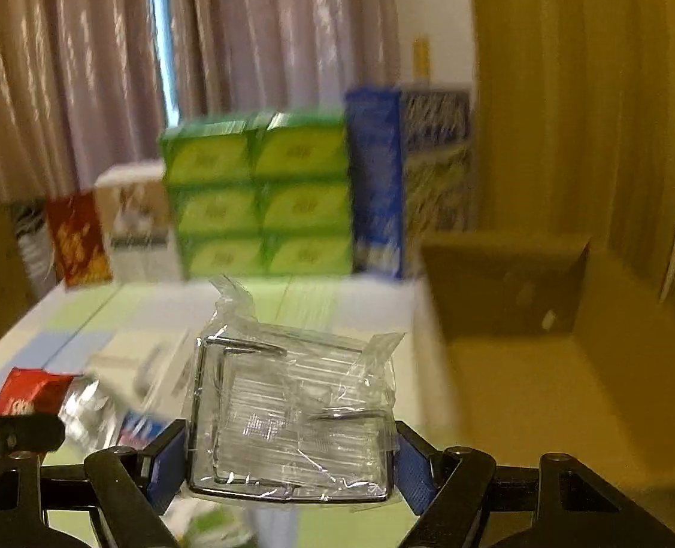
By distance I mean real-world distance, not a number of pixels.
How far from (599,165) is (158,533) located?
89.3cm

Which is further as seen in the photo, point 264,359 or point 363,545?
point 363,545

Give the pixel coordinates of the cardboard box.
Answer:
[590,387]

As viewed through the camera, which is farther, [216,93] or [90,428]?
[216,93]

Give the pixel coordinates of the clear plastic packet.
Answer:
(290, 411)

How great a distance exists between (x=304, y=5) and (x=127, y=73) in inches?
26.00

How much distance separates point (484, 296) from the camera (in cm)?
48.5

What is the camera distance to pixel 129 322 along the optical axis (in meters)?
0.583

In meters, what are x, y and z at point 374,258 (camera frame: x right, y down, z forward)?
(0.055, -0.024, 0.666)

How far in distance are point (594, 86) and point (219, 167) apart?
66.9cm

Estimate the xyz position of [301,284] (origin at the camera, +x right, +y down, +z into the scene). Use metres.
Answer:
(-0.053, 0.015, 0.660)

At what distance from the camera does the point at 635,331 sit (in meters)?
0.356

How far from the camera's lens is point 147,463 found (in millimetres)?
91

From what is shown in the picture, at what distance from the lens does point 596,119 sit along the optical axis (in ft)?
2.286

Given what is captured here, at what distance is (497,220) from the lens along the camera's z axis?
0.776m

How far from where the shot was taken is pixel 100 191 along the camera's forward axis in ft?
2.042

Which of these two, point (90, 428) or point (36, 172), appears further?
point (36, 172)

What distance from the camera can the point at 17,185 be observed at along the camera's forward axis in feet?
5.105
